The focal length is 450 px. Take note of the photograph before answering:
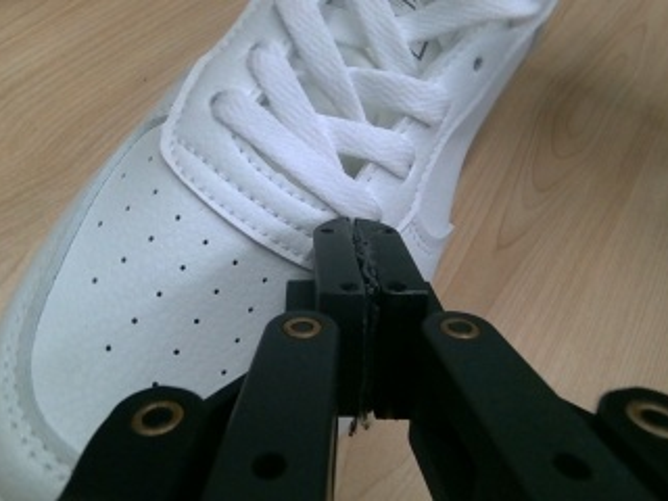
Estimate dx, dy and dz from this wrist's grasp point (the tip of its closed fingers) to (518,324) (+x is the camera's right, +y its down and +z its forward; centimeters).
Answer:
(7.6, 3.0, 8.8)

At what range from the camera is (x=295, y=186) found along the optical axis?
10.7 centimetres

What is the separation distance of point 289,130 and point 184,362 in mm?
58

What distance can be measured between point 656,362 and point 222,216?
0.727 ft

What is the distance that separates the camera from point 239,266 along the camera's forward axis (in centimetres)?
10.7

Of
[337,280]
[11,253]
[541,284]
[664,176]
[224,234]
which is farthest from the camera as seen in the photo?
[664,176]

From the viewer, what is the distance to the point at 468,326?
0.247 feet

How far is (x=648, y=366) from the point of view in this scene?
0.219 m

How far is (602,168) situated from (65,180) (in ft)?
0.871

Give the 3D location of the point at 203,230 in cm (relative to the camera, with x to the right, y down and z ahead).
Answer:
(-3.1, -0.5, 10.5)

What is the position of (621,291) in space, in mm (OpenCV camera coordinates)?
(141, 20, 230)

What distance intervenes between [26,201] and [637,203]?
0.293 metres

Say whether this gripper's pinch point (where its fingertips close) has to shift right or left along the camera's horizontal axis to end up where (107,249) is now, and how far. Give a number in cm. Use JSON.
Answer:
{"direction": "left", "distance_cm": 5.8}

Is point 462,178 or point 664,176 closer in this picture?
point 462,178

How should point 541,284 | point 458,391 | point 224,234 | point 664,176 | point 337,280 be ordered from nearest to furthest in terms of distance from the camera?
1. point 458,391
2. point 337,280
3. point 224,234
4. point 541,284
5. point 664,176

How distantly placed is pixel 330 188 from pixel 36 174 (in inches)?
4.32

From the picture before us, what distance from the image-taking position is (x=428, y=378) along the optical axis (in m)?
0.073

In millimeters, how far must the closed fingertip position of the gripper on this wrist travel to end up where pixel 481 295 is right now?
106

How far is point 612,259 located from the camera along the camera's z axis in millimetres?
236

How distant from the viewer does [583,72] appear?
11.28 inches

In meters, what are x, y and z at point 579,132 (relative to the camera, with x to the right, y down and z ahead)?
(0.138, -0.067, 0.263)

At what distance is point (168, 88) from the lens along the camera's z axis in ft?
0.584

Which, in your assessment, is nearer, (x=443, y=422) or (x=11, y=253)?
(x=443, y=422)

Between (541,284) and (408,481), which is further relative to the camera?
(541,284)

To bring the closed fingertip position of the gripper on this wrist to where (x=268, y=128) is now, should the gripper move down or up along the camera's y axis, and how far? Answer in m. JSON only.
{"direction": "up", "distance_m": 0.030}

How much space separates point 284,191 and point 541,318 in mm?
150

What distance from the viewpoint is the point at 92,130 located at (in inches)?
6.33
